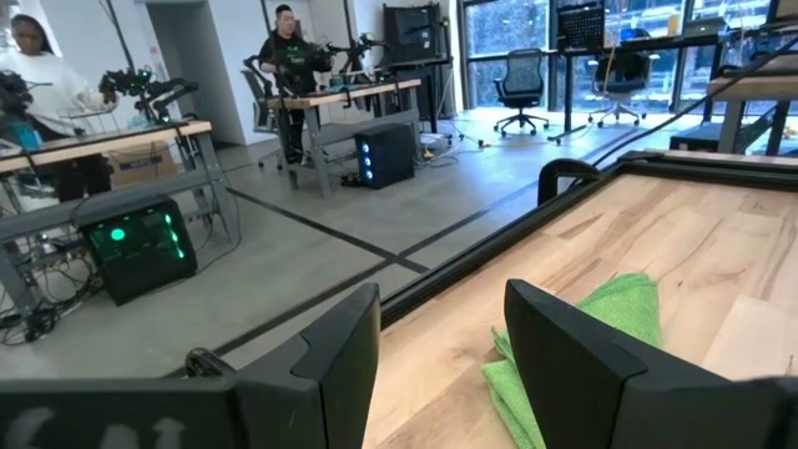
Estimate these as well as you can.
What's the sideways correction so the jaws line up with the green cloth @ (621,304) in metres?

0.164 to the right

please estimate depth for the green cloth
Answer in metres.

0.321

